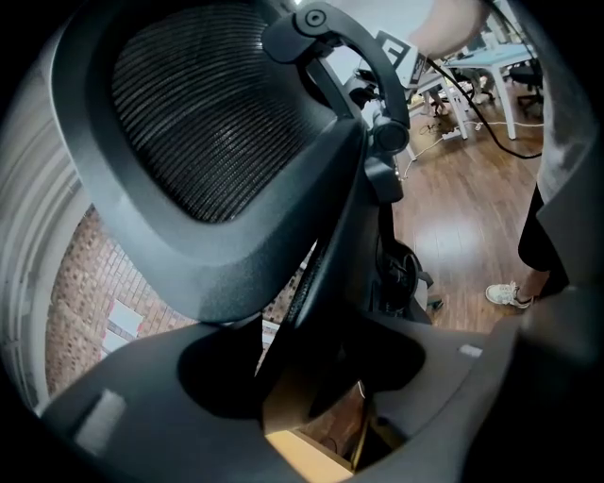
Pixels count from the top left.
How far does the camera sit from pixel (402, 227)?
1) 0.5 metres
2) 2.2 metres
3) 1.1 metres

3

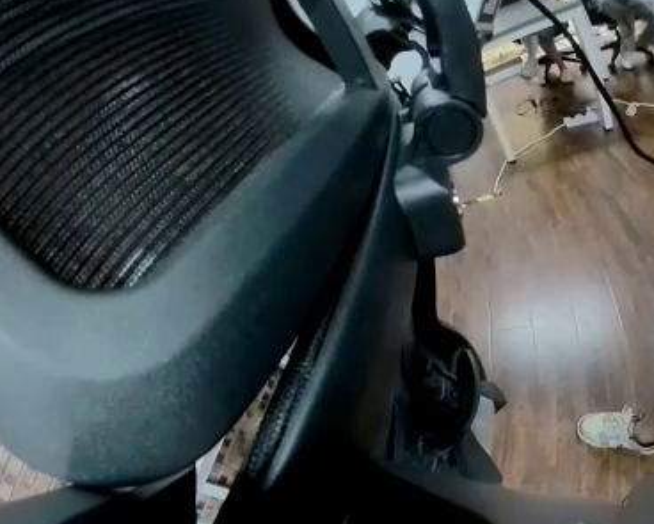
How far does the camera sit from pixel (484, 270)?
1) 0.7 metres
2) 1.2 metres

2

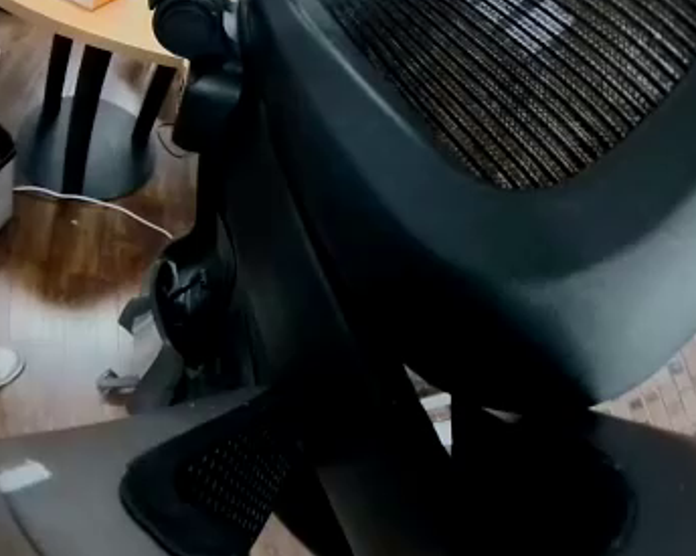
How far does the camera sit from pixel (98, 290)?
1) 0.8 metres
2) 0.5 metres

1

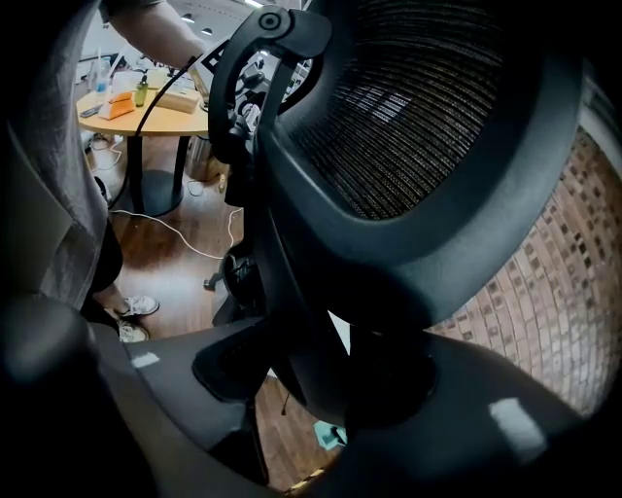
How far does the camera sit from pixel (210, 215)?
1) 4.4 metres
2) 2.2 metres
3) 0.5 metres
4) 1.1 metres

4

